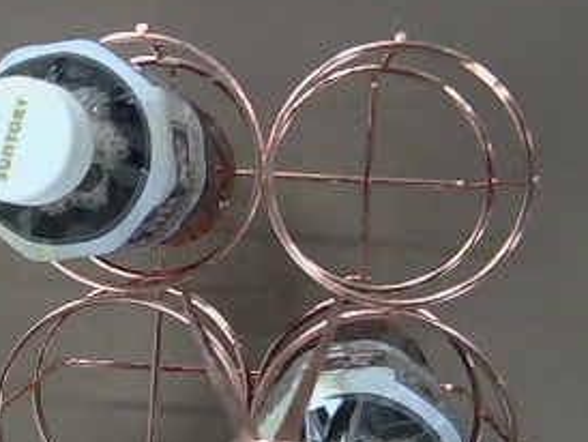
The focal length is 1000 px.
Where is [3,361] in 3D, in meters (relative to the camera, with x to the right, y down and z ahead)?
(-0.140, 0.068, 0.473)

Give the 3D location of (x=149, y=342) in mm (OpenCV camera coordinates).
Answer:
(-70, 59, 480)

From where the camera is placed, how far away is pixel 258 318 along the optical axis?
19.09 inches

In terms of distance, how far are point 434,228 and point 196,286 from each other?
0.386 feet

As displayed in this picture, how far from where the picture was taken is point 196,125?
347mm

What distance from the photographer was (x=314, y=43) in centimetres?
48.3

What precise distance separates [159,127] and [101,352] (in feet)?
0.687

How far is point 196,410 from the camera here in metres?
0.483

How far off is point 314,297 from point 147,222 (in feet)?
0.623

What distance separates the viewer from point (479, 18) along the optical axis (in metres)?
0.490

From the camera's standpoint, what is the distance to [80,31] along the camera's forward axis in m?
0.471

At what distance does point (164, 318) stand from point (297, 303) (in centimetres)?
6.4

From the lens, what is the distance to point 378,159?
1.602 feet

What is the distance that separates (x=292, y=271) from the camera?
48.6 centimetres

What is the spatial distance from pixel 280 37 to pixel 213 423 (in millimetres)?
189

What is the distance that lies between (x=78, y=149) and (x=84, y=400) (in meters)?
0.248

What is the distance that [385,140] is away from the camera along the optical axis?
488 millimetres

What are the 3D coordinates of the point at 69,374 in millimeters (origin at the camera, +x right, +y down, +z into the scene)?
(-108, 75, 477)
